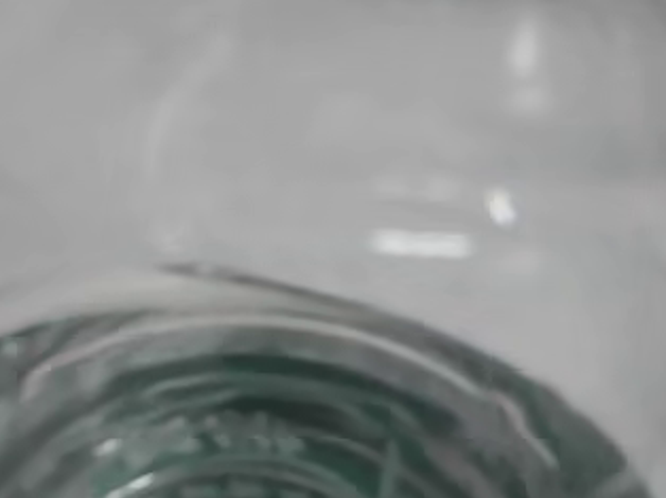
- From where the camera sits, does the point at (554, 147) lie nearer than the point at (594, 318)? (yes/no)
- no
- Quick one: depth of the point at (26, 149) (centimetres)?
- ~35.0 centimeters
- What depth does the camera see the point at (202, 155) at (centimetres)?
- ~35.9 centimeters
